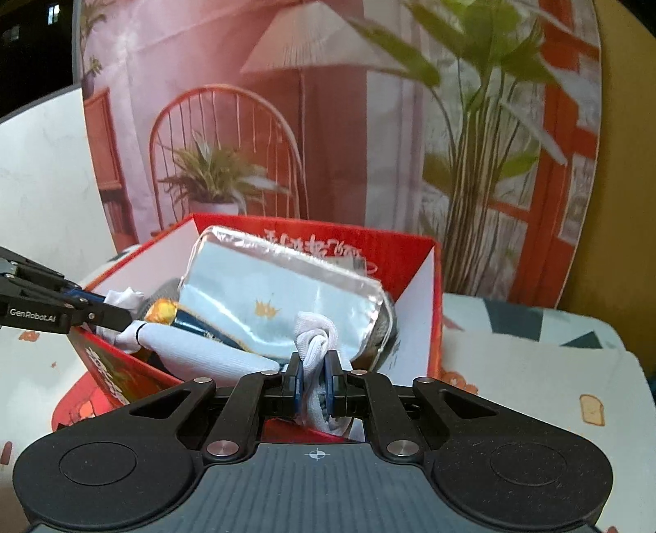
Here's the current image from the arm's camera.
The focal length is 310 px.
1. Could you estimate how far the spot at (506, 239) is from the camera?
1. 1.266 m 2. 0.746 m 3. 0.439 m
3
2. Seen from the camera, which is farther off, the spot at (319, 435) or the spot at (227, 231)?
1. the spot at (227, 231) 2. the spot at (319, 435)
1
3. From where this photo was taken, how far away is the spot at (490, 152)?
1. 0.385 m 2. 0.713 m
1
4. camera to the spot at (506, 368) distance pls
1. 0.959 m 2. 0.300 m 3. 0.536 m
2
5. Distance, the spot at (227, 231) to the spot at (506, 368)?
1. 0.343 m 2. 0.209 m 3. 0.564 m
1
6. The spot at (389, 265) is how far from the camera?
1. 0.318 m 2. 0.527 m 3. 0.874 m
1
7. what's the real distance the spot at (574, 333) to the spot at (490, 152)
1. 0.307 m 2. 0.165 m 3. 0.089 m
1
